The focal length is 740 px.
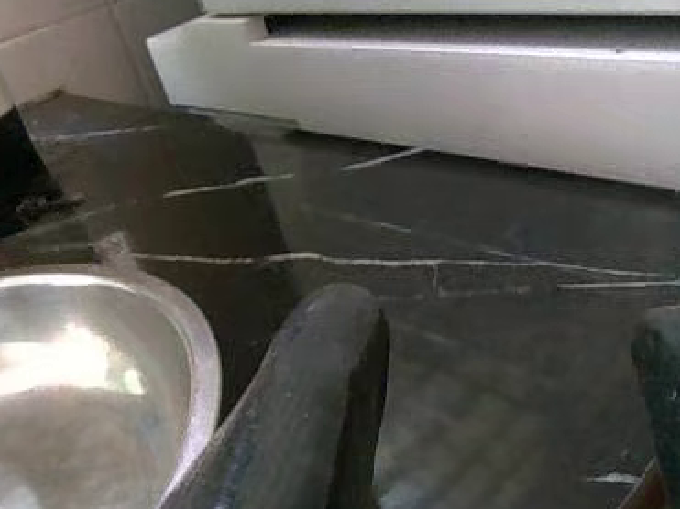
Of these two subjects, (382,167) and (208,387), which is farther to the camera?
(382,167)

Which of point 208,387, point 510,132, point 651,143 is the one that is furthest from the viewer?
point 510,132

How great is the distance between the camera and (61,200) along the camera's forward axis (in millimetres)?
400

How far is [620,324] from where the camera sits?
20.5cm

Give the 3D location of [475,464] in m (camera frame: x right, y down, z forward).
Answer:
(0.033, 0.051, 0.174)

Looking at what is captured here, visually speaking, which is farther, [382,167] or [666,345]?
[382,167]

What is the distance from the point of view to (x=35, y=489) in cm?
19.7

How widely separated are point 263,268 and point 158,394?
0.083 m

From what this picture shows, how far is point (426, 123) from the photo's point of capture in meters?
0.370

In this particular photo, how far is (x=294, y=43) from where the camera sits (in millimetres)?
432

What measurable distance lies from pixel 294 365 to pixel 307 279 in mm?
193

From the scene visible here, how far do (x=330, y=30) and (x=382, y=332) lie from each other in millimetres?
359

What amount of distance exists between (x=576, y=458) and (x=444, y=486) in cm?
3.2

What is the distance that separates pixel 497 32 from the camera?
1.105 ft

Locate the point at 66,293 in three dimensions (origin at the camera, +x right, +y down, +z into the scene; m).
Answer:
(-0.082, 0.012, 0.231)

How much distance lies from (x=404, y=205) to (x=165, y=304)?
0.407ft

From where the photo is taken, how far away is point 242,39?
18.34 inches

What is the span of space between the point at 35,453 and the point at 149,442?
0.033 m

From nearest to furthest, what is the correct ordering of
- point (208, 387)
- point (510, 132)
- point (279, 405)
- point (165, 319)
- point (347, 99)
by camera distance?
point (279, 405) < point (208, 387) < point (165, 319) < point (510, 132) < point (347, 99)

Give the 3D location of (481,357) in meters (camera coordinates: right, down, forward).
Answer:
(0.040, 0.030, 0.207)

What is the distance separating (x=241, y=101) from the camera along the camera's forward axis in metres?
0.496

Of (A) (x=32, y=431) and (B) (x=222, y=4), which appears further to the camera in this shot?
(B) (x=222, y=4)

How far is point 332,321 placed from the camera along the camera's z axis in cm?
8.3
